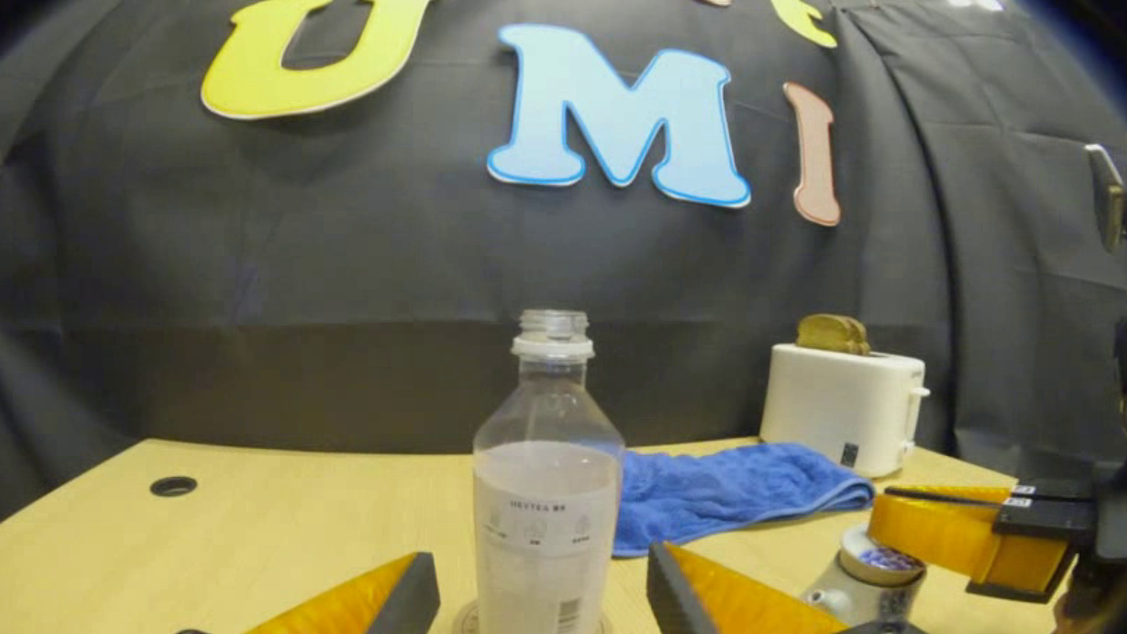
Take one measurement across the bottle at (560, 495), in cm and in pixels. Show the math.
True span ≈ 5.7 cm
Edges: (475, 495), (619, 495)
Apparent span = 619 − 475 = 144 px
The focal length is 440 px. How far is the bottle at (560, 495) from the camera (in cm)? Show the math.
Depth = focal length × true span / apparent span = 440 × 5.7 / 144 = 17.4 cm
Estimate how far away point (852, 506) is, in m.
0.361
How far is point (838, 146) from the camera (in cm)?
60.4
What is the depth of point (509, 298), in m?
0.518
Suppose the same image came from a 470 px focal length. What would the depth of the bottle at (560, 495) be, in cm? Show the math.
Depth = focal length × true span / apparent span = 470 × 5.7 / 144 = 18.6 cm
